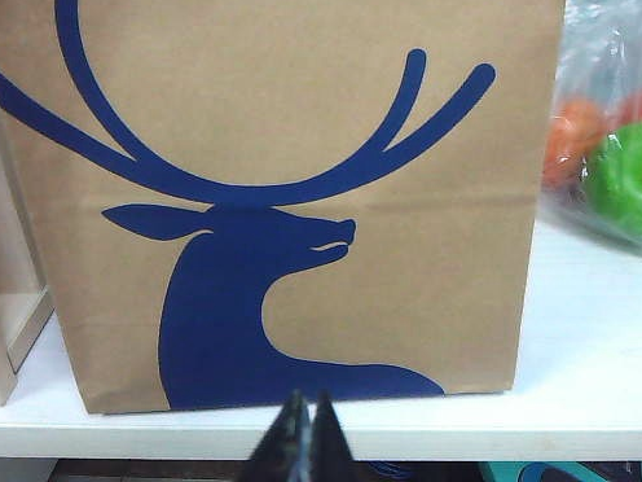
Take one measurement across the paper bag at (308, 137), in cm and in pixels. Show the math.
Real size ~ 20.4 cm
Opposite edges: (7, 137), (542, 137)
Apparent size = 542 - 7 = 535 px
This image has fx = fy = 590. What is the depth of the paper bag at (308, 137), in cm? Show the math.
Distance from the camera = focal length * real size / apparent size = 590 * 20.4 / 535 = 22.5 cm
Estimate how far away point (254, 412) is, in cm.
29.7
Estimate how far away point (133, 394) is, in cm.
28.6
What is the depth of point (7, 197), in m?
0.310
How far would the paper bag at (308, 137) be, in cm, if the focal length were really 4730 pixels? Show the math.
Distance from the camera = focal length * real size / apparent size = 4730 * 20.4 / 535 = 180.4 cm
